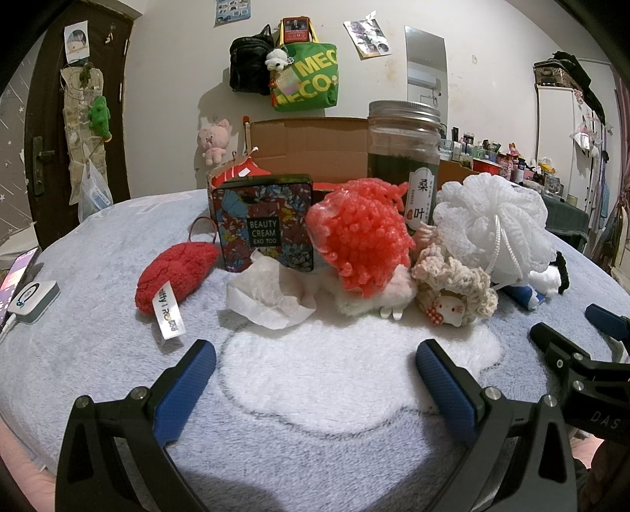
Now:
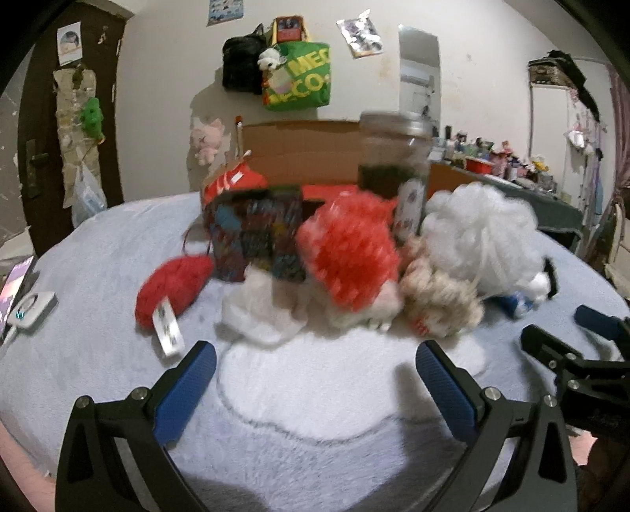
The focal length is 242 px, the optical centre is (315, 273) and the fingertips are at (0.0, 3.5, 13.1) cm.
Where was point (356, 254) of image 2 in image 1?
[367, 236]
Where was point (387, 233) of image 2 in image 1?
[399, 216]
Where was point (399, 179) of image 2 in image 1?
[408, 168]
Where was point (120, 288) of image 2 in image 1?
[122, 278]
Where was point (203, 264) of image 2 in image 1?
[208, 252]
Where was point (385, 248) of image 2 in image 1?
[397, 231]
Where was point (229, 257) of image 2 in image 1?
[235, 244]
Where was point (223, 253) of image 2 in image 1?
[229, 240]
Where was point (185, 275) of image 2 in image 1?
[189, 261]
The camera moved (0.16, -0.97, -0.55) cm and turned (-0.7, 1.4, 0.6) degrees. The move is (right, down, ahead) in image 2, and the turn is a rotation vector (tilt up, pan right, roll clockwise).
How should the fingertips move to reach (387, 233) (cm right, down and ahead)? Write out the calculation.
In image 1: (399, 216)
Lens distortion: too large to triangulate
Estimated depth ≈ 12.0 cm
Right of the camera ≈ 3.7 cm
Down from the camera ≈ -2.1 cm
From the fingertips = (right, down, depth) − fingertips = (3.7, -2.1, 12.0) − (0.0, 3.5, 13.1) = (3.7, -5.6, -1.1) cm
If I closed now, would that point be between the fingertips? no
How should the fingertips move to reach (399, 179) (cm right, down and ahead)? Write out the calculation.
In image 1: (408, 168)
Lens distortion: too large to triangulate
Estimated depth ≈ 15.1 cm
Right of the camera ≈ 5.7 cm
Down from the camera ≈ -6.5 cm
From the fingertips = (right, down, depth) − fingertips = (5.7, -6.5, 15.1) − (0.0, 3.5, 13.1) = (5.7, -10.0, 2.0) cm
If I closed now, would that point be between the fingertips? no
